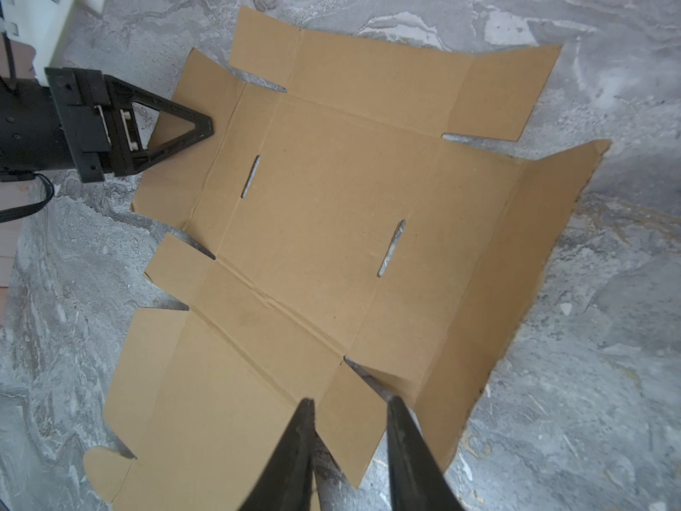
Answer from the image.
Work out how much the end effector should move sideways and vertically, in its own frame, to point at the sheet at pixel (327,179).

The gripper should go 1.5 centimeters to the left and 3.3 centimeters up.

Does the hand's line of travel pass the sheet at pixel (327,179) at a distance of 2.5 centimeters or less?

no

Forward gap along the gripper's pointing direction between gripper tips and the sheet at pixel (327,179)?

16.1 centimeters more.

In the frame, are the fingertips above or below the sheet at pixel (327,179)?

In the frame, the fingertips are below the sheet at pixel (327,179).

